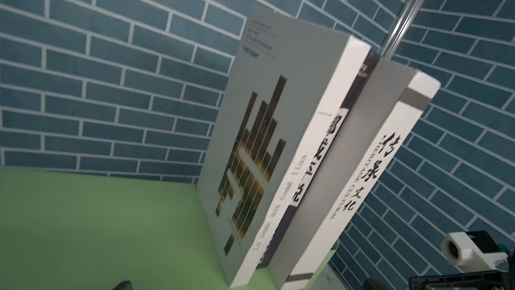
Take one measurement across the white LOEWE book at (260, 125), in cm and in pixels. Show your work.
True size ~ 27.1 cm
Edge pixels: (209, 226), (313, 24)
Apparent size = sqrt((313 - 209)**2 + (226 - 24)**2) = 227 px
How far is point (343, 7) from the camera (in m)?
0.63
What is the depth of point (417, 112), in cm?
22.3
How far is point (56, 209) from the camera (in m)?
0.29
